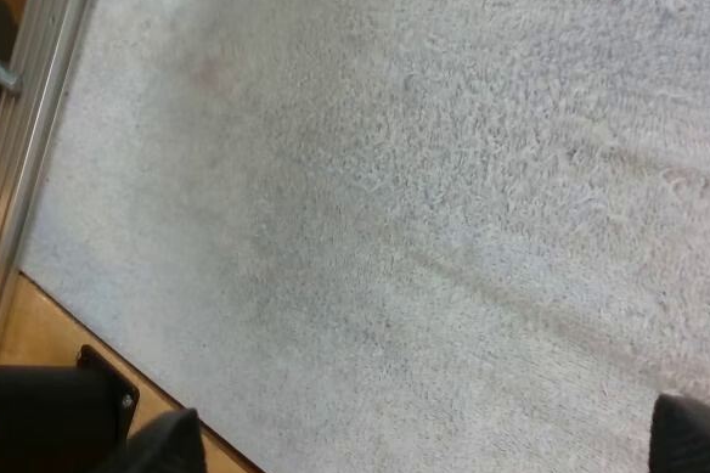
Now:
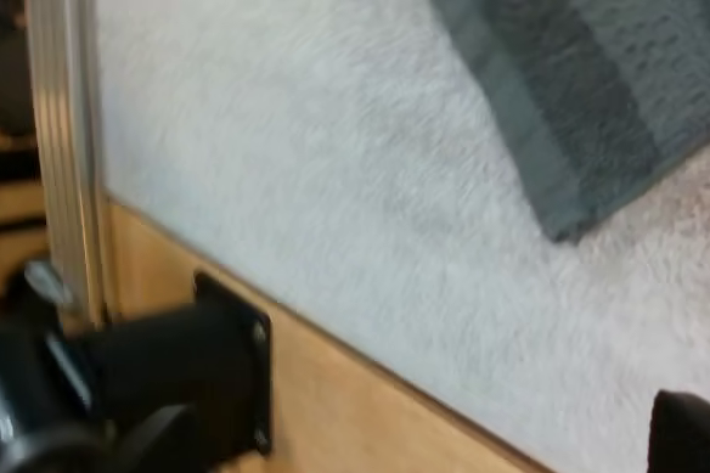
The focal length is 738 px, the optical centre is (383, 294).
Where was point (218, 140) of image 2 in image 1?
[138, 249]
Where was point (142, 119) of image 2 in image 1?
[76, 219]
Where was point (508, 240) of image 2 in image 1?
[331, 356]
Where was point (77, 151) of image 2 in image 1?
[5, 230]
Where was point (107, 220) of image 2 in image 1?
[11, 291]
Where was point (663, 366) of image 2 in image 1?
[406, 450]
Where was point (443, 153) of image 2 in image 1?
[302, 293]
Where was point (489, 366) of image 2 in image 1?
[301, 443]
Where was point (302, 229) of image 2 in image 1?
[187, 326]
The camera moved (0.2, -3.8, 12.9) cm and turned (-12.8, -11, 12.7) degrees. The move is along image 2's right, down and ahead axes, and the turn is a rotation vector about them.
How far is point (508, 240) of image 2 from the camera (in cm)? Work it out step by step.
Match in image 1: (331, 356)
Lens distortion: small
Corrected for the turn = (331, 356) rotated by (12.8, 11, -12.7) degrees = (469, 185)
Disparity in y = 185 − 240 = -55 px
Pixels from centre = 185 − 294 = -109 px
Depth = (focal length × move down − pixels from centre × move ahead) ÷ disparity = (738 × (-3.8) − (-109) × 12.9) ÷ (-55) = (-2804.4 − (-1406.1)) ÷ (-55) = -1398.3 ÷ (-55) = 25.4 cm
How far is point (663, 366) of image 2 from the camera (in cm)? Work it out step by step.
Match in image 1: (406, 450)
Lens distortion: small
Corrected for the turn = (406, 450) rotated by (12.8, 11, -12.7) degrees = (564, 261)
Disparity in y = 261 − 366 = -105 px
Pixels from centre = 261 − 294 = -33 px
Depth = (focal length × move down − pixels from centre × move ahead) ÷ disparity = (738 × (-3.8) − (-33) × 12.9) ÷ (-105) = (-2804.4 − (-425.7)) ÷ (-105) = -2378.7 ÷ (-105) = 22.7 cm
